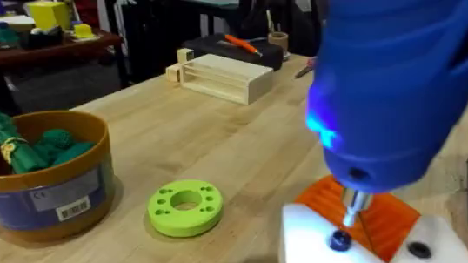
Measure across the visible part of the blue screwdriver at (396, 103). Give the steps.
Actual size: about 5.1 cm
Endpoints: (312, 82), (457, 119)
Size in the image = sqrt((457 - 312)^2 + (119 - 82)^2) = 150 px
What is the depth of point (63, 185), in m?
0.309
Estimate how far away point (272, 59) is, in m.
0.825
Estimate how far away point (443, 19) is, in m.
0.087
